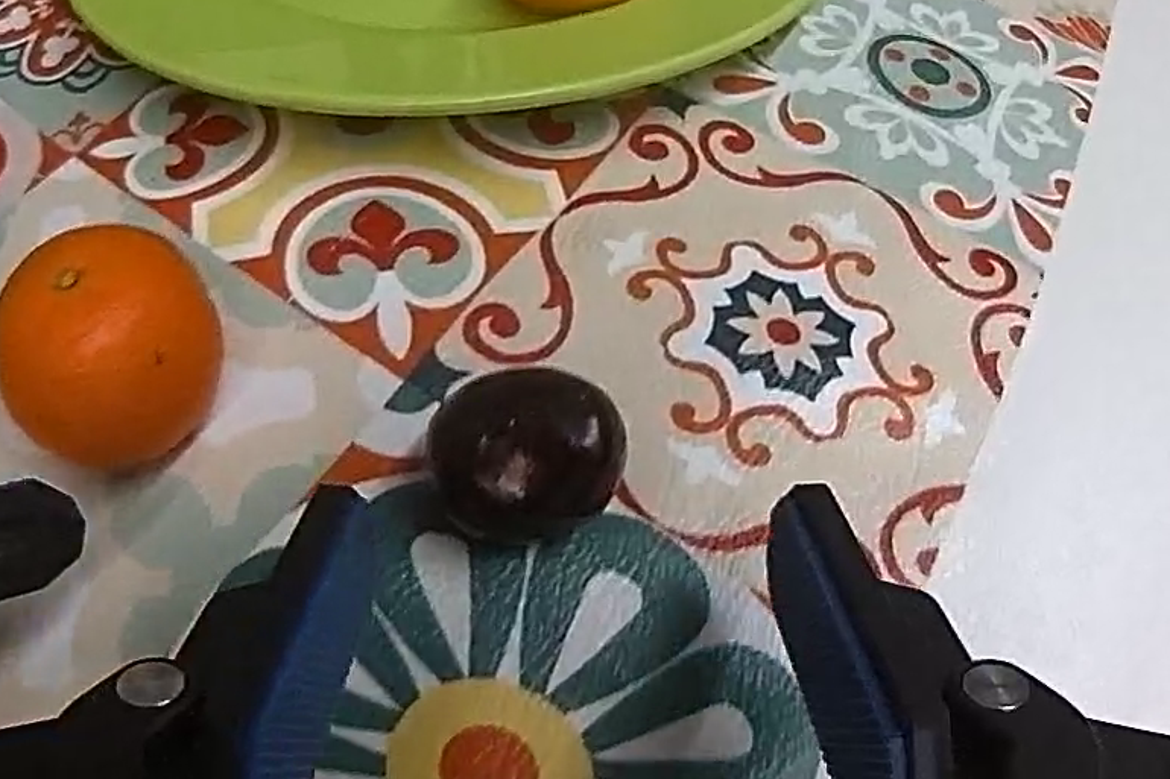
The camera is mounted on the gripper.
Operator: What width must the gripper clear to close on the plum (millimeters)?
Robot: About 29 millimeters.
Operator: Estimate the distance from the camera to the plum. (in millimeters)
Robot: About 126 millimeters.
